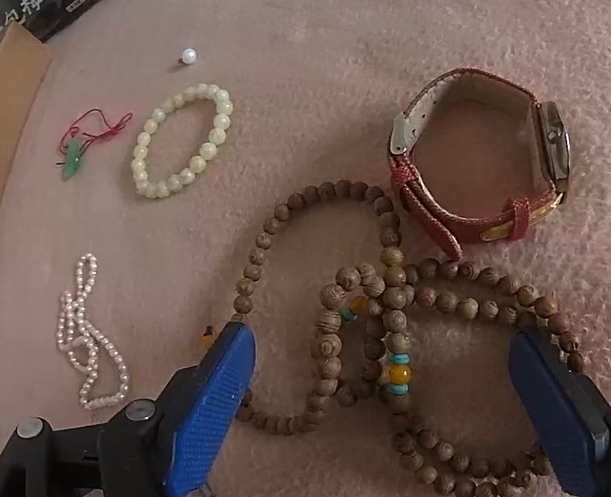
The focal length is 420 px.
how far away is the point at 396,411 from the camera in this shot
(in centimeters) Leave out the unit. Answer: 11.7
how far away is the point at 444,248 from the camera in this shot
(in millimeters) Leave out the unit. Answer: 123
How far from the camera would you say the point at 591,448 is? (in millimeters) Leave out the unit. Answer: 56
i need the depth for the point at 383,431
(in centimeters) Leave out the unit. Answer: 12.0
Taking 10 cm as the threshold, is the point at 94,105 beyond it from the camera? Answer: Yep
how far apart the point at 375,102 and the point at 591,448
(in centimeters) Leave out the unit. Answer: 13.8
